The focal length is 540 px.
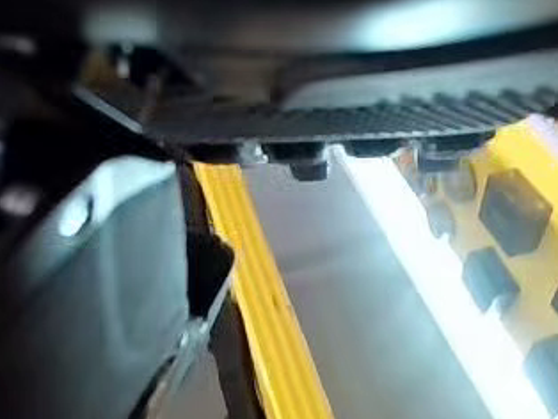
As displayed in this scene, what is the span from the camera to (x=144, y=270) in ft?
0.241

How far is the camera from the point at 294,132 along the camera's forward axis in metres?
0.078

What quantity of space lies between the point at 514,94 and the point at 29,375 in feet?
0.205

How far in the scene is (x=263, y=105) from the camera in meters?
0.069

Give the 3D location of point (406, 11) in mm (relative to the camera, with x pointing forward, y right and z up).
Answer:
(49, 11, 17)

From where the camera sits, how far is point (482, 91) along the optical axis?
0.062m

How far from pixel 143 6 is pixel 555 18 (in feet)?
0.121

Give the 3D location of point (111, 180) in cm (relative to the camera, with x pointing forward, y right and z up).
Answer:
(6.3, -1.9, 0.3)

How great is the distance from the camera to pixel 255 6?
0.049 metres

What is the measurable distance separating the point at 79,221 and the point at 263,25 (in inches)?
1.12

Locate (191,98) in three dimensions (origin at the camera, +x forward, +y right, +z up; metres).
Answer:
(0.069, -0.011, 0.014)

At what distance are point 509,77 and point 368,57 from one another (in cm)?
1.6

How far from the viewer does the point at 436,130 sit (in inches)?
2.96

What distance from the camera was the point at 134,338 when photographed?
0.074 meters

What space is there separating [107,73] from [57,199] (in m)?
0.016

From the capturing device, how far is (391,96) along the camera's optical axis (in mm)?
65

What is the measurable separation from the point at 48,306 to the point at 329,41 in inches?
1.57

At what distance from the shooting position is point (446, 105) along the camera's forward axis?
0.066m
